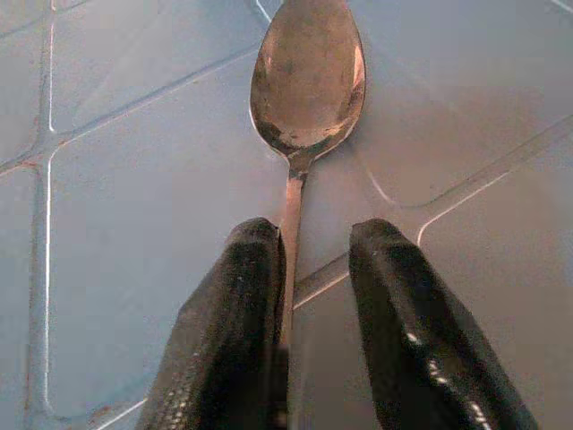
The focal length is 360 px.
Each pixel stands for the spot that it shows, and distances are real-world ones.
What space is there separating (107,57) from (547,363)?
0.191m

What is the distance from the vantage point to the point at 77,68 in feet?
0.528

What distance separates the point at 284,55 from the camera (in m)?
0.130

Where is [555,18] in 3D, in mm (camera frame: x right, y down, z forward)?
(100, -71, 134)

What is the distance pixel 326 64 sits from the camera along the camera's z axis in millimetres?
128

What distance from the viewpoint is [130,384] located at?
0.095 meters

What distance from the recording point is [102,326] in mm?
104

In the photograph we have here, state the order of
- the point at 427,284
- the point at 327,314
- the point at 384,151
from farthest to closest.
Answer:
1. the point at 384,151
2. the point at 327,314
3. the point at 427,284

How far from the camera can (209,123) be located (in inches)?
5.13

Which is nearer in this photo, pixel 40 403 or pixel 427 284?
pixel 427 284

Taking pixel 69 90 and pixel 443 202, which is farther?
pixel 69 90

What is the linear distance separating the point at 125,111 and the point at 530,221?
0.474 ft

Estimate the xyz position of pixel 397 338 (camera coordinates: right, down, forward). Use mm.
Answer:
(20, 22, 63)

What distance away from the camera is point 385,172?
11.3 cm

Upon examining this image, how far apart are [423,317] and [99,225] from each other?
0.339ft

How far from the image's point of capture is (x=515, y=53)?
0.423 feet

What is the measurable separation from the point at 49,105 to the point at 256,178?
0.334 feet

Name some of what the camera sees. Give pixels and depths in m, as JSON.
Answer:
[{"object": "metal spoon", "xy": [307, 84], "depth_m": 0.129}]
